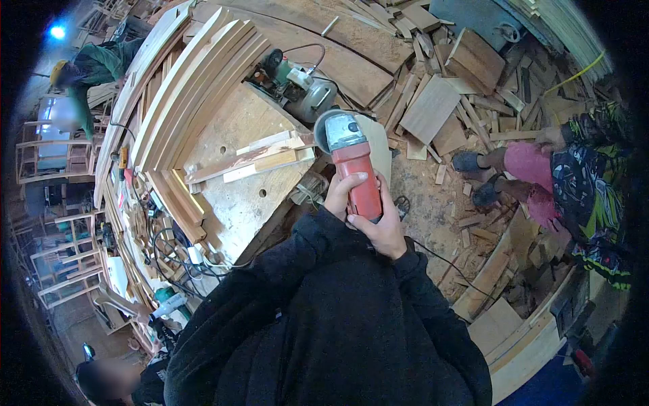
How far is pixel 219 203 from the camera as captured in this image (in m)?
0.576

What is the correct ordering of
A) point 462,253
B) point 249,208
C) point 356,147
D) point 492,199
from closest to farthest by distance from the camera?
point 356,147, point 249,208, point 492,199, point 462,253

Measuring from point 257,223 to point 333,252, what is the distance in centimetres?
27.3

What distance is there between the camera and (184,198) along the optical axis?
569mm

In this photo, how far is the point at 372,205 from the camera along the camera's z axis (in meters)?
0.367

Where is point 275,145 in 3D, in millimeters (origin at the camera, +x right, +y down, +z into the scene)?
(-116, -131, 459)

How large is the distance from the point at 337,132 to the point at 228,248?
47.7 centimetres

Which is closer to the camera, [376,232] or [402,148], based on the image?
[376,232]

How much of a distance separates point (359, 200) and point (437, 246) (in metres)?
1.026

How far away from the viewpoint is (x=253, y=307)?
27.3cm

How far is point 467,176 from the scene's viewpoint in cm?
101.4

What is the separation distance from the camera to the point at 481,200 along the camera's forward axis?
3.250 ft

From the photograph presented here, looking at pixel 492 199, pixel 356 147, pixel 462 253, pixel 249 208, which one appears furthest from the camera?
pixel 462 253

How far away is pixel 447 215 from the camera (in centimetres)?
109.5

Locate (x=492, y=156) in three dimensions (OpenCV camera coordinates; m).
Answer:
(0.988, -0.271, 0.911)

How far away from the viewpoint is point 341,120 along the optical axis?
1.143 feet

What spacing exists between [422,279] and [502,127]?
1.218 metres

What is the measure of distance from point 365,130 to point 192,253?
2.930 feet

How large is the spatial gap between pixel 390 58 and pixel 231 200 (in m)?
1.166

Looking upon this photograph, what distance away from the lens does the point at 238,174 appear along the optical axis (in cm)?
52.9

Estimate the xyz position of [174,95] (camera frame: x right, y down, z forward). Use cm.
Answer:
(-38.7, -27.4, 37.7)

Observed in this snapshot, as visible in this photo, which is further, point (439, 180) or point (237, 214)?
point (439, 180)

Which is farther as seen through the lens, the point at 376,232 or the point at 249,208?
the point at 249,208
